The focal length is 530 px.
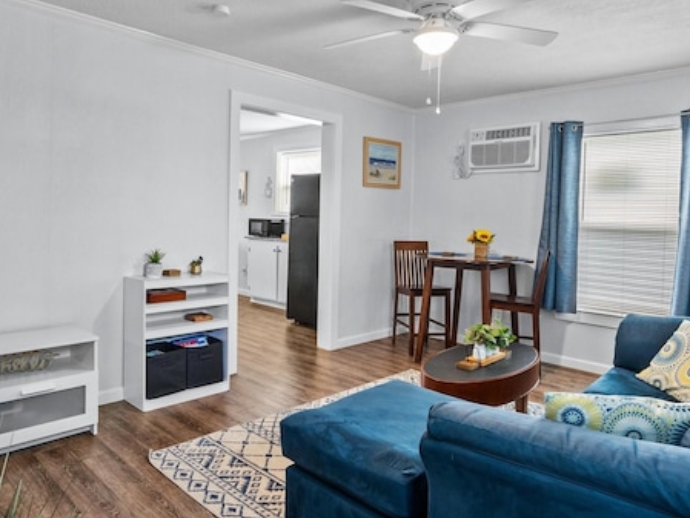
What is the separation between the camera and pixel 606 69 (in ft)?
13.6

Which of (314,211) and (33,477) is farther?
(314,211)

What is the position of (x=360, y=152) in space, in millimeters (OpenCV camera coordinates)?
(141, -1033, 5147)

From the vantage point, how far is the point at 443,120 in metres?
5.48

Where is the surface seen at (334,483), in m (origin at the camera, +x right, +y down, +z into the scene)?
(-0.04, 0.78, 1.91)

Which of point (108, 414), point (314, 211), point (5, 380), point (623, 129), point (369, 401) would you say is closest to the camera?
point (369, 401)

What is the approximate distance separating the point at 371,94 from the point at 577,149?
188 cm

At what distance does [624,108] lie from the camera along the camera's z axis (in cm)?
439

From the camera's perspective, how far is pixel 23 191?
298cm

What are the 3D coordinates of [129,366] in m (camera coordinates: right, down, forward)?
(-1.41, 0.70, 3.45)

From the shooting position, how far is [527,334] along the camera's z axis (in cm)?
495

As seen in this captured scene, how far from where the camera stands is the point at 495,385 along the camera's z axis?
9.02 feet

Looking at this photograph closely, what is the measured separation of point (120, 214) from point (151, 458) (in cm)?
157

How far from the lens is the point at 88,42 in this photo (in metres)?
3.17

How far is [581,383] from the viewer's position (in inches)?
168

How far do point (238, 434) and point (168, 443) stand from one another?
0.39 meters

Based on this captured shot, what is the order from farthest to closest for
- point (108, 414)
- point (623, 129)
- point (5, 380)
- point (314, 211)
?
1. point (314, 211)
2. point (623, 129)
3. point (108, 414)
4. point (5, 380)

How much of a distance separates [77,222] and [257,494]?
197 cm

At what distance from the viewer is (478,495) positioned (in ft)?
4.82

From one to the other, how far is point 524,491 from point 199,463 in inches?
71.8

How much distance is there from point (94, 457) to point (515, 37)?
120 inches

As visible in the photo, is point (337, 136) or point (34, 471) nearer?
point (34, 471)

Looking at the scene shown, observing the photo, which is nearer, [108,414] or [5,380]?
[5,380]
